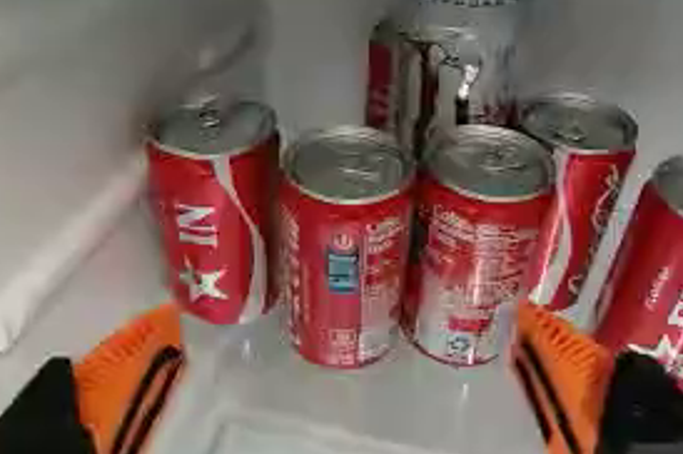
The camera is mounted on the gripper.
Hey, how wide's the pale can at (345, 220)?
1: 0.036 meters
2: 0.051 meters
=> 2
Give me the direct distance from the pale can at (345, 220) to the silver can at (459, 23).
1: 0.070 meters
2: 0.103 meters
=> 2
How long is the pale can at (345, 220), as best you can tell?
1: 0.106 meters
2: 0.194 meters
=> 1
